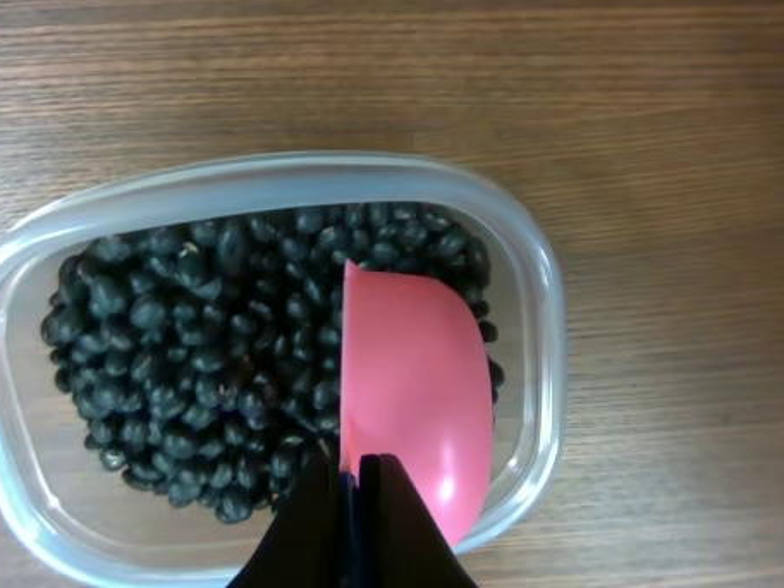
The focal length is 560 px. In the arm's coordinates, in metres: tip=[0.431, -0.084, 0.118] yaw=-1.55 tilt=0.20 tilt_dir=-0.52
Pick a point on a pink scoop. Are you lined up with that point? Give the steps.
Pink scoop: pixel (416, 382)
Where the gripper would land: (346, 431)
Error right in the image ≈ 0.015 m
Error up in the image ≈ 0.007 m
Image right, in the arm's axes = (cos(yaw), sin(yaw)) = (cos(-1.55), sin(-1.55)) = (0.021, -1.000)
Image up, in the arm's axes = (-sin(yaw), cos(yaw)) = (1.000, 0.021)
Move = error right · image right + error up · image up = 0.015 · (0.021, -1.000) + 0.007 · (1.000, 0.021) = (0.007, -0.015) m
New position = tip + move = (0.431, -0.084) + (0.007, -0.015) = (0.438, -0.099) m
Length of the move = √(0.007² + (-0.015)²) = 0.017 m
Lined up (within 0.02 m)? 0.017 < 0.02, so yes
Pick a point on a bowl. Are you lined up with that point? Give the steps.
Bowl: pixel (107, 530)
Where the gripper would land: (346, 431)
Error right in the image ≈ -0.068 m
Error up in the image ≈ -0.059 m
Image right, in the arm's axes = (cos(yaw), sin(yaw)) = (cos(-1.55), sin(-1.55)) = (0.021, -1.000)
Image up, in the arm's axes = (-sin(yaw), cos(yaw)) = (1.000, 0.021)
Move = error right · image right + error up · image up = -0.068 · (0.021, -1.000) + (-0.059) · (1.000, 0.021) = (-0.060, 0.067) m
New position = tip + move = (0.431, -0.084) + (-0.060, 0.067) = (0.371, -0.017) m
Length of the move = √((-0.060)² + 0.067²) = 0.090 m
Lined up (within 0.02 m)? 0.090 ≥ 0.02, so no
